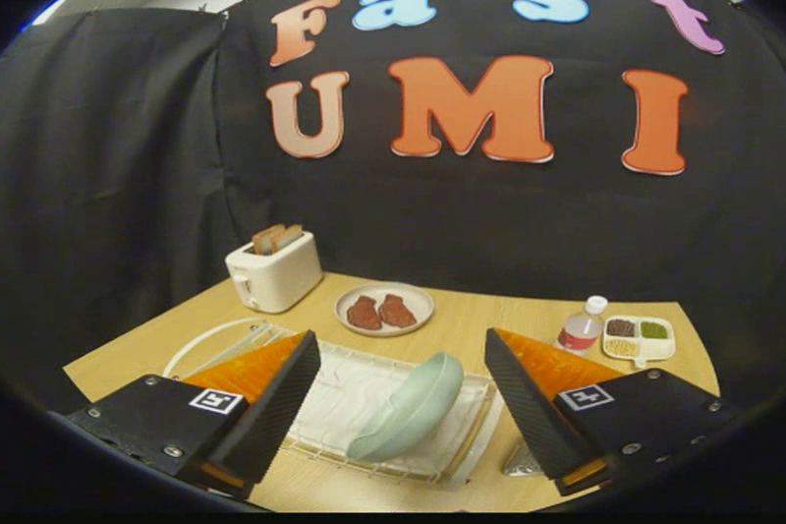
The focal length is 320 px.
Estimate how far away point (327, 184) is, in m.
0.769
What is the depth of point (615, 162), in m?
0.488
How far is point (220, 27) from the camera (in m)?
0.771
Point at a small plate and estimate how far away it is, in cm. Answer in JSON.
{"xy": [417, 299], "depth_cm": 64.5}
